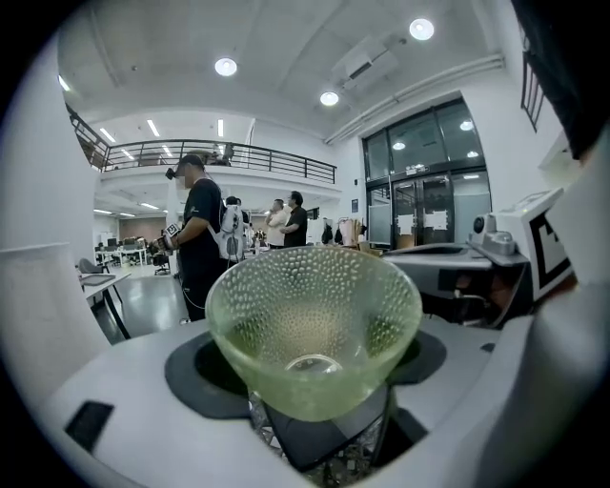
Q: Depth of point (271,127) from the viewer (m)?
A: 4.10
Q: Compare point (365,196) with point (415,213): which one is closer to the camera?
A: point (415,213)
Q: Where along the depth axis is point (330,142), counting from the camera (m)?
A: 4.97
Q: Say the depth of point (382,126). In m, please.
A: 3.54
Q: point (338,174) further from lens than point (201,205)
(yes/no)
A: yes
